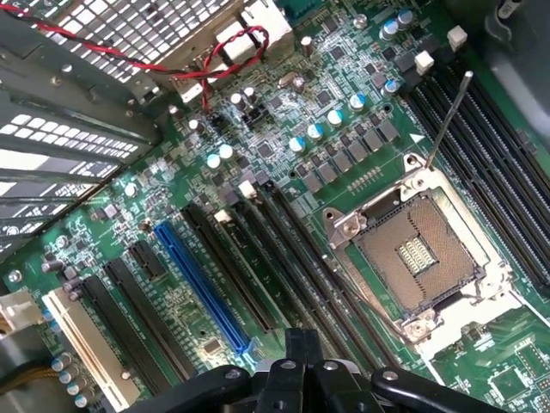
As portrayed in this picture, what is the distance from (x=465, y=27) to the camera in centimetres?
18.5

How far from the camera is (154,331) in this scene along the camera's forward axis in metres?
0.203

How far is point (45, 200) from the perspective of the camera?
18.7 centimetres

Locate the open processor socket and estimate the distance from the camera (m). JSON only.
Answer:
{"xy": [420, 253], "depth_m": 0.198}

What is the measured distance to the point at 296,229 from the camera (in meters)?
0.198

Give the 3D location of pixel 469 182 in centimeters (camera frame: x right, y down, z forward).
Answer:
(10.9, -1.5, 18.7)

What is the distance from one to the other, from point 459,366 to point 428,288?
50 millimetres

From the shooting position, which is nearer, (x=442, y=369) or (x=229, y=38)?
(x=229, y=38)

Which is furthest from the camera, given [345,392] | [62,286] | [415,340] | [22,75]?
[62,286]

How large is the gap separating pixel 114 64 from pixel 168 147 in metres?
0.063

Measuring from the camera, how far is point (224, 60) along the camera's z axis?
188 mm

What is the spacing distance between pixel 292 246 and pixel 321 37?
124mm

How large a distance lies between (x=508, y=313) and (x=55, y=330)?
276 millimetres

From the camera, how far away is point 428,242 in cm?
19.4

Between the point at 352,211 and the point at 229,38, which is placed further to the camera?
the point at 352,211

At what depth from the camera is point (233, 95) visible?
20.3cm

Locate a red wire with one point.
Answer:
[129,60]

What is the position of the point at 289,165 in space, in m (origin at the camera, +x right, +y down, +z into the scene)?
(0.009, -0.027, 0.203)

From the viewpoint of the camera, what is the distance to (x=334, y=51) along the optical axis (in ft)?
0.643
